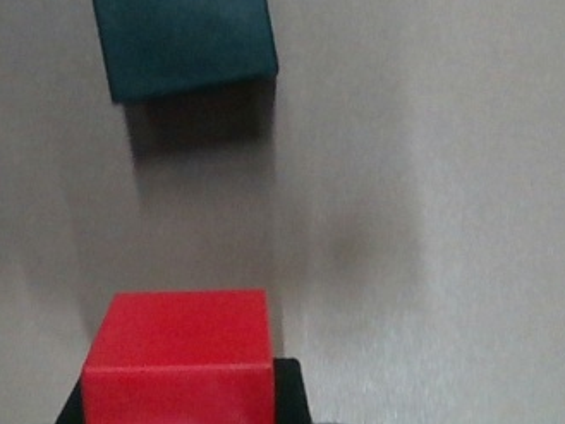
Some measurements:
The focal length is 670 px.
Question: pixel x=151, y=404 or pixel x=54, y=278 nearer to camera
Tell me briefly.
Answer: Closer: pixel x=151, y=404

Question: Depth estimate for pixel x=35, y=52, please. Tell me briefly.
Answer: Looks like 166 millimetres.

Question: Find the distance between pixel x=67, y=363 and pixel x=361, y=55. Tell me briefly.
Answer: approx 113 millimetres

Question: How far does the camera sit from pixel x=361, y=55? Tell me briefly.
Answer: Somewhere near 168 millimetres.

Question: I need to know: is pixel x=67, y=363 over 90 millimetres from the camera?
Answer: yes

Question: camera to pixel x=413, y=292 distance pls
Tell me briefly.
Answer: Maybe 179 millimetres.

